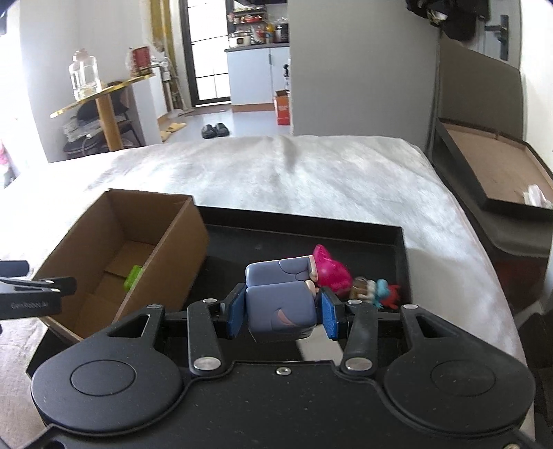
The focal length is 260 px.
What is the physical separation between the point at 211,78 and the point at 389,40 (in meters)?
2.333

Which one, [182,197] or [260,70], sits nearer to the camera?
[182,197]

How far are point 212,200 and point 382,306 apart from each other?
33.1cm

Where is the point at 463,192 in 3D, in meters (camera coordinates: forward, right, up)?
(0.448, 0.383, 0.073)

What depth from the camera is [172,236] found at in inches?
8.97

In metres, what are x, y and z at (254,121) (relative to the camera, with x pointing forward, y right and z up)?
(2.184, -0.261, 0.948)

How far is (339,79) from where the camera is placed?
1260mm

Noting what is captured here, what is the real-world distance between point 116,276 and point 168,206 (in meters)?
0.126

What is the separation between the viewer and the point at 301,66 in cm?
123.6

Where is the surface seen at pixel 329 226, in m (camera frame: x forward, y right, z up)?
(0.322, 0.058, 0.000)

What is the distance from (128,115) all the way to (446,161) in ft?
5.813

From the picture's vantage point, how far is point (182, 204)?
270 millimetres

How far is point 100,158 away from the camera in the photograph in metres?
0.701

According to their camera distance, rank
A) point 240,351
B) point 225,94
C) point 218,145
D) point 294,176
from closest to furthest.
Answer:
point 240,351
point 294,176
point 218,145
point 225,94

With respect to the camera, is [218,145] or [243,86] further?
[243,86]

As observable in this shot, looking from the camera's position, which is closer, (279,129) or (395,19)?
(395,19)

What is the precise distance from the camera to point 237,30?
219.0 cm

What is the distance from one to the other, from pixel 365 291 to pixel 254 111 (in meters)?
2.578

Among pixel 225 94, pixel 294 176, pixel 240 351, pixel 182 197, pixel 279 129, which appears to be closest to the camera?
pixel 240 351

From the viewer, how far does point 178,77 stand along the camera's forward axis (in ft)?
8.523

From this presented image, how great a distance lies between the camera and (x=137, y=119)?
1.448 meters

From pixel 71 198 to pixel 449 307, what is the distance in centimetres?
80.4

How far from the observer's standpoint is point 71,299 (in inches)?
8.76
